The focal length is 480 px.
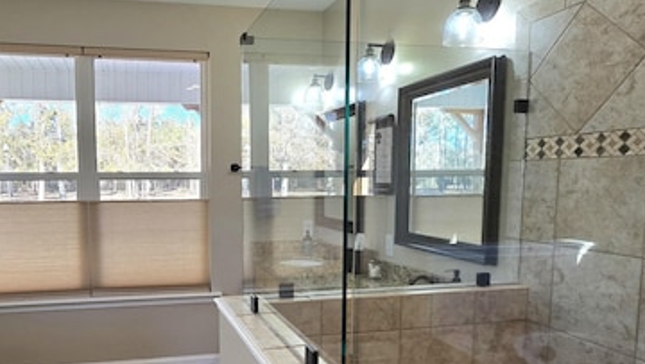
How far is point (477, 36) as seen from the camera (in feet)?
7.62

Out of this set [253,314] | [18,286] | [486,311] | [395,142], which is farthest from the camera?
[18,286]

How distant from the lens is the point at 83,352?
10.3 feet

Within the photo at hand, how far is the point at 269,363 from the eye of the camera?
4.10ft

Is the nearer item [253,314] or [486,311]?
[253,314]

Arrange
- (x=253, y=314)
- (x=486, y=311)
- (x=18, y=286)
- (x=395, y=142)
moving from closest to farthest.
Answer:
(x=253, y=314) → (x=486, y=311) → (x=395, y=142) → (x=18, y=286)

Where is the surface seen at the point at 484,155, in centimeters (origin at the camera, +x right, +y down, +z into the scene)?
(66, -10, 228)

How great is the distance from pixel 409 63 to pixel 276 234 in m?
1.05

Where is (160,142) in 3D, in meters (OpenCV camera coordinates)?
(-1.20, -0.29, 3.44)

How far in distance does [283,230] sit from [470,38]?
1.17 meters

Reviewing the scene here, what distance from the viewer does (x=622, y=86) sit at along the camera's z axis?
6.12 feet

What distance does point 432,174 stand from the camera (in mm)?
2464

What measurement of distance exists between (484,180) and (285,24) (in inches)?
56.5

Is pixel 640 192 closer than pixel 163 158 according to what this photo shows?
Yes

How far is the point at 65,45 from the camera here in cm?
316

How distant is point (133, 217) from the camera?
3350mm

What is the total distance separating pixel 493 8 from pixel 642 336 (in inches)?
53.2

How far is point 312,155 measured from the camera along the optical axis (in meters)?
2.24

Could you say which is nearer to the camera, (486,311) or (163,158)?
(486,311)

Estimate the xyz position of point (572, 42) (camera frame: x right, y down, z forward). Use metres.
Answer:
(0.85, -0.48, 2.01)

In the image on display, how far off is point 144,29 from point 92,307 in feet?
6.63

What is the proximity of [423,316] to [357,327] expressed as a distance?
548mm

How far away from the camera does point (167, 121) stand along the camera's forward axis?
137 inches
